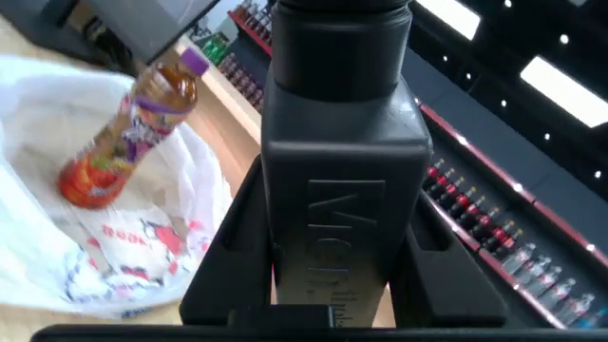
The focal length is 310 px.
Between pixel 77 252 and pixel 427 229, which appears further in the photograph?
pixel 77 252

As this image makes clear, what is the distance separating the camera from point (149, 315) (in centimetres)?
32.0

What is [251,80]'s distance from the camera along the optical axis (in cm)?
215.0

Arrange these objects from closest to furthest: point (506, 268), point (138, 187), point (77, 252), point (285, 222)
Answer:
point (285, 222) → point (77, 252) → point (138, 187) → point (506, 268)

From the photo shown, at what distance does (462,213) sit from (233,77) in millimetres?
1732

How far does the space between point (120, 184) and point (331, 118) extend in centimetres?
37.9

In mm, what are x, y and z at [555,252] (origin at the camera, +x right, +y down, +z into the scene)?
(1403, 433, 1718)

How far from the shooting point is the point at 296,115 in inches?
2.56

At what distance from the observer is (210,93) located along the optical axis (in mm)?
715

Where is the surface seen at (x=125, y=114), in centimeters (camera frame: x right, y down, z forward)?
(-18.7, -6.3, 33.3)

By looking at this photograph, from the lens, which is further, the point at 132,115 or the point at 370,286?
the point at 132,115

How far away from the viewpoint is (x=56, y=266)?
0.871 ft

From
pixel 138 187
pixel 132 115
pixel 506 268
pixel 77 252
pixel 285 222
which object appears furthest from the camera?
pixel 506 268

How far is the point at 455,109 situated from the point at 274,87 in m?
2.272

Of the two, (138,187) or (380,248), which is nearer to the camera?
(380,248)

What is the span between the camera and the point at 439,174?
6.198 ft

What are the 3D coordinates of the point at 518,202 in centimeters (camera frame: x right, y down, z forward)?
(124.0, 16.6, 177.6)

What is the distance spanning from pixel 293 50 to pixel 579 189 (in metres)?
2.419

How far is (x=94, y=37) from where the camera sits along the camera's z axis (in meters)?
0.750

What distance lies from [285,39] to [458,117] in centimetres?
226.1

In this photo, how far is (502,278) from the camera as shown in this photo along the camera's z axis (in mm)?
1726

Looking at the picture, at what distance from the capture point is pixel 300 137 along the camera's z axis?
0.200ft

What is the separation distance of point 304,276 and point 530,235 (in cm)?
213.9
